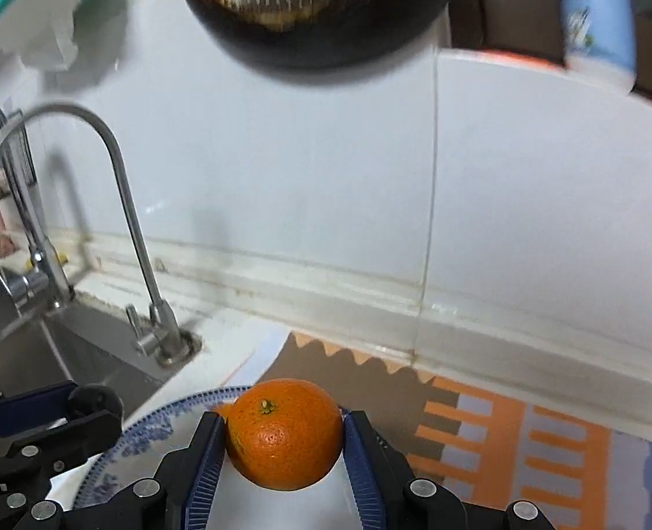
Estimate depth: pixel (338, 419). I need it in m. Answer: Roughly 0.112 metres.
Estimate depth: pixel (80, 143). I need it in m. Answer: Roughly 0.391 metres.
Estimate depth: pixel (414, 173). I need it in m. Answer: Roughly 0.249 metres.
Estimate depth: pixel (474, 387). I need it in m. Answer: Roughly 0.252 metres.
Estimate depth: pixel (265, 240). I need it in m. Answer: Roughly 0.336 metres.
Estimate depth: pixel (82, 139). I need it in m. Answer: Roughly 0.385 metres.
